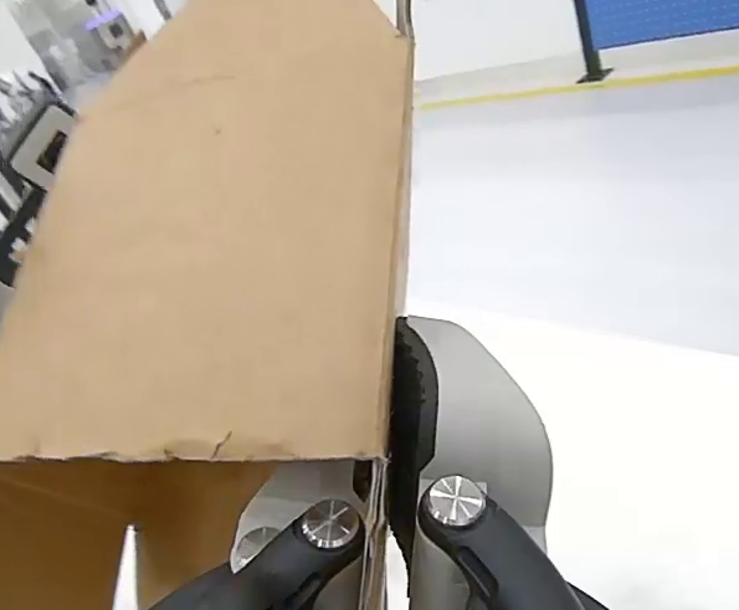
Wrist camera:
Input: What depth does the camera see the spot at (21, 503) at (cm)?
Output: 13.3 cm
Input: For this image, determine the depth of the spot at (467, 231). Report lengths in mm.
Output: 2277 mm
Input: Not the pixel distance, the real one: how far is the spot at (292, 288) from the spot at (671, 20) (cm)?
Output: 310.3 cm
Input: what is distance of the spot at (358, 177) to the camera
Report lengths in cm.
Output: 11.6 cm
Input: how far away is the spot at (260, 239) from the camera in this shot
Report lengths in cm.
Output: 11.4 cm
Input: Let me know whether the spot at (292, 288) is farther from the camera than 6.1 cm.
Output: Yes
